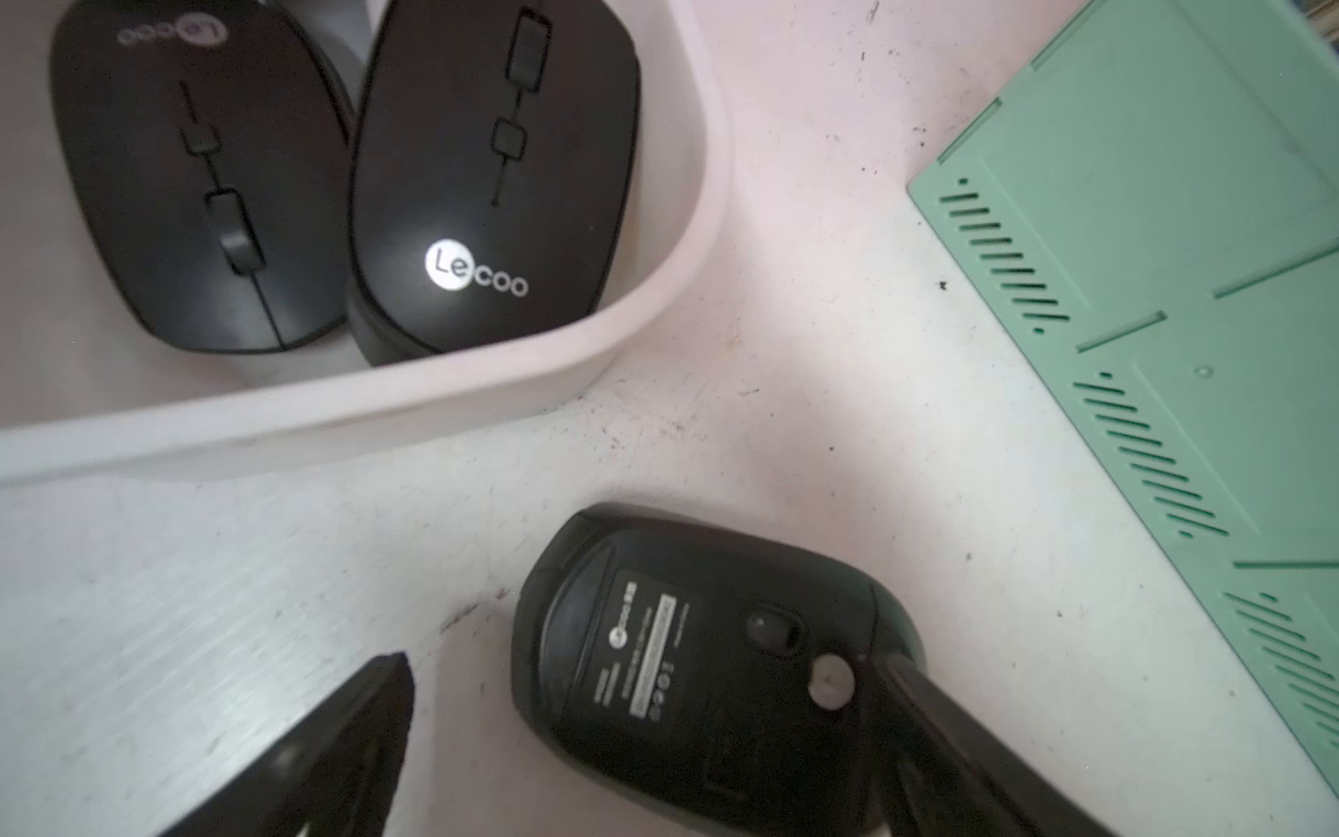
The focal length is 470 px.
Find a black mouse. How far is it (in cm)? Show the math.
Position in the image: (495, 144)
Edge pixels: (352, 180), (629, 182)
Apparent size = √((629 − 352)² + (182 − 180)²) = 277 px
True size ≈ 5.8 cm
Distance from the camera = focal length × true size ÷ apparent size = 470 × 5.8 ÷ 277 = 9.8 cm
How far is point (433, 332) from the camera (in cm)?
9.8
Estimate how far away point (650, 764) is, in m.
0.09
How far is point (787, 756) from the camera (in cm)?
9.5
